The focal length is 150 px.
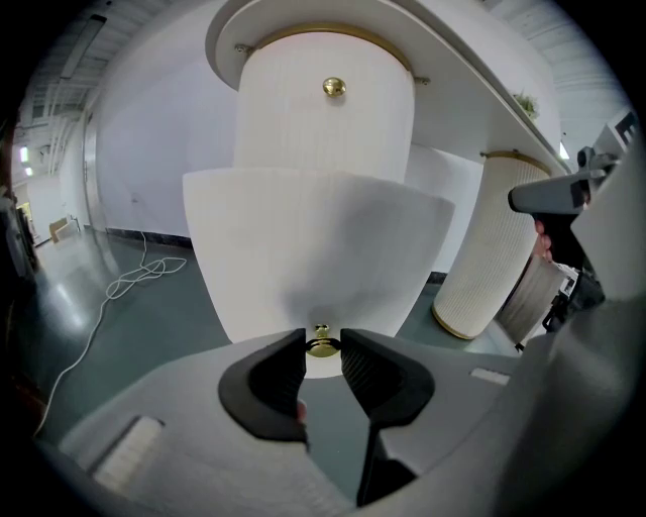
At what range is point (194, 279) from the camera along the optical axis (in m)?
0.67

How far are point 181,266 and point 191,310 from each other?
41.4 centimetres

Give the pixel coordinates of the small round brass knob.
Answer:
[323, 346]

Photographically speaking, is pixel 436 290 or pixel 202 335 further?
pixel 436 290

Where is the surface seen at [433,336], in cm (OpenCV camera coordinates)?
(47.2, 33.1, 51.8)

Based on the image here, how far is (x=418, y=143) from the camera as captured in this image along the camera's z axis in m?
0.55

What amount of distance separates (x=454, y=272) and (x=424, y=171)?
50.3cm

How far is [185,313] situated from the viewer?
1.598 feet

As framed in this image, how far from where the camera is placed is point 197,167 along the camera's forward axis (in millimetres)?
665

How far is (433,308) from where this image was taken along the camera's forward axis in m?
0.63

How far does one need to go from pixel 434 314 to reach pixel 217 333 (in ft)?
3.04

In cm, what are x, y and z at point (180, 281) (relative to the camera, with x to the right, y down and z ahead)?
(-75.2, 12.0, 63.3)

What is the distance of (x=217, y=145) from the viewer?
24.16 inches

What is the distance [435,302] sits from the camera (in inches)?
24.99

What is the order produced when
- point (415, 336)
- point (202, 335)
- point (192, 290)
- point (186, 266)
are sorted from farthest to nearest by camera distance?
point (186, 266), point (192, 290), point (415, 336), point (202, 335)

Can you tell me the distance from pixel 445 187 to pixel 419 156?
0.730ft

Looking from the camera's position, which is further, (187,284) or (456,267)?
(187,284)

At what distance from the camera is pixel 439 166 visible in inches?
23.11
